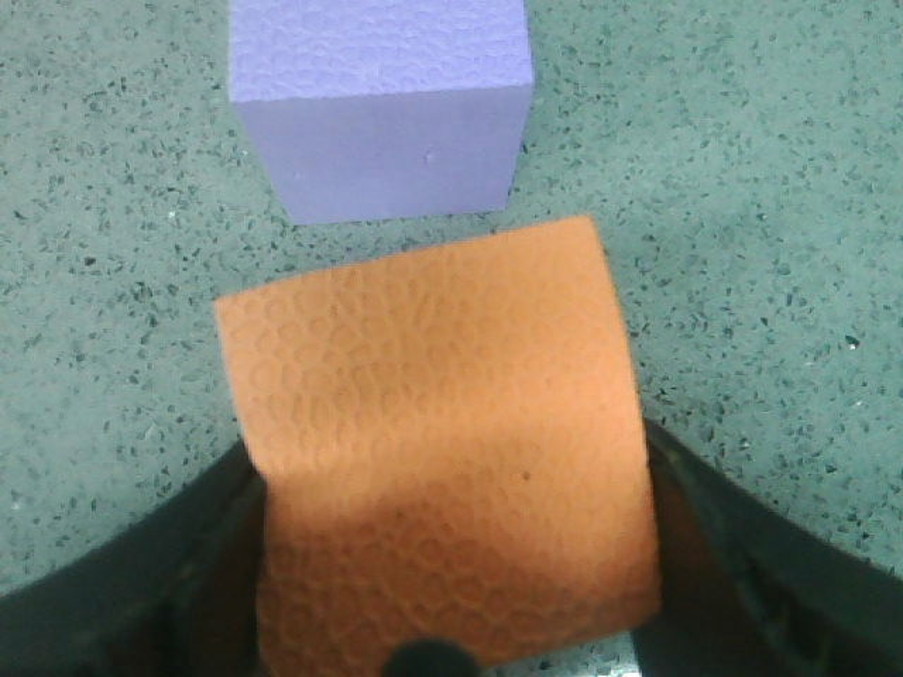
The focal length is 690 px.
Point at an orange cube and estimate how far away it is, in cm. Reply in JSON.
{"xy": [439, 452], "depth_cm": 9.5}
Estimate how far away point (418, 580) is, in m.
0.09
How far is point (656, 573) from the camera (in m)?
0.10
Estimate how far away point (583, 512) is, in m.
0.10
